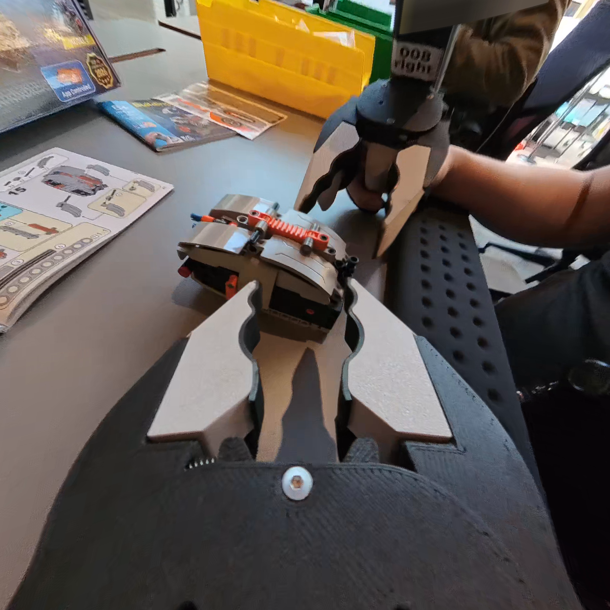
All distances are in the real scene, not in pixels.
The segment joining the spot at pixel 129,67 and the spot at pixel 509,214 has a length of 24.7 in.
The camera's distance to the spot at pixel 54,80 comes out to 10.3 in.
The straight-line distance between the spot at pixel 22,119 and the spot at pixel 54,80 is 2.4 in.
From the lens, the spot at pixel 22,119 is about 9.4 in away.
